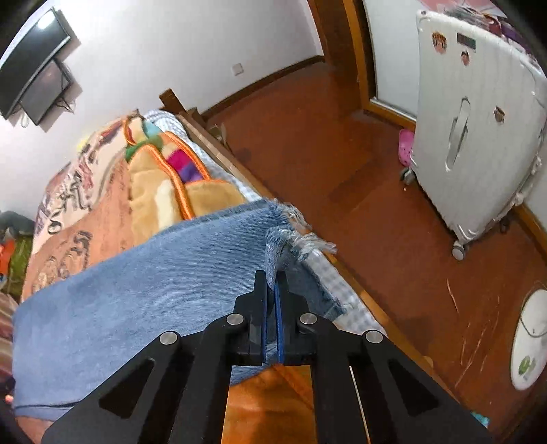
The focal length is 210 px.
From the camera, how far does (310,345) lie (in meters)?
0.066

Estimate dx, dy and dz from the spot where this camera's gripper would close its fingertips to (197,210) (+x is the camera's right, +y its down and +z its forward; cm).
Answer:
(-7.5, -5.4, 8.3)

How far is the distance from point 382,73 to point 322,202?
27.86 inches

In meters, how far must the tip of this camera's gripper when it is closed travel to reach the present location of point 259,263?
0.027

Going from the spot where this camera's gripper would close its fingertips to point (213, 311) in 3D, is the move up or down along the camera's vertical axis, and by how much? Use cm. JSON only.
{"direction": "down", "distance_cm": 2.4}

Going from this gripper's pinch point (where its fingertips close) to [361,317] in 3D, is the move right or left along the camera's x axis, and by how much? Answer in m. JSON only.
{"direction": "right", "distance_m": 0.099}

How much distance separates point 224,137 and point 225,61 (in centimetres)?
95.6

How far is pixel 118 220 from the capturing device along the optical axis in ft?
0.796

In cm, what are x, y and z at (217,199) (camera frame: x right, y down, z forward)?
(-5.7, -3.0, 22.9)

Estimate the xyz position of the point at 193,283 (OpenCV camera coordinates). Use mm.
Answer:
(-57, 44, 149)

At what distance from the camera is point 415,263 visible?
548 millimetres

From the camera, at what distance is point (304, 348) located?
65 mm

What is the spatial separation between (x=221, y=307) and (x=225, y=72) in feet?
5.727

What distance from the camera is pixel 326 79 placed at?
128.8 cm

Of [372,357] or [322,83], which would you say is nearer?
[372,357]

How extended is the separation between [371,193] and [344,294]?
0.629m

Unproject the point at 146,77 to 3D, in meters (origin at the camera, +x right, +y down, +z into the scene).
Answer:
(-0.844, -1.037, 0.998)

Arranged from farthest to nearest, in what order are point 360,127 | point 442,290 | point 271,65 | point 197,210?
1. point 271,65
2. point 360,127
3. point 442,290
4. point 197,210

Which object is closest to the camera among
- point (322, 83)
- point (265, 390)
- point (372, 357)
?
point (372, 357)

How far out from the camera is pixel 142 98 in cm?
108.3

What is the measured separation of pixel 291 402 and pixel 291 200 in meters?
0.762

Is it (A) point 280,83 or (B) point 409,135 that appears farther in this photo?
(A) point 280,83

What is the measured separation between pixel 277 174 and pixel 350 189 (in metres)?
0.332

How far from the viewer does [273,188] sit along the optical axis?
34.78 inches

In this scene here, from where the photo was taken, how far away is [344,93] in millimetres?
1117

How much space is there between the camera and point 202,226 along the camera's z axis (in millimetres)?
166

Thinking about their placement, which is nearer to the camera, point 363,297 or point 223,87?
point 363,297
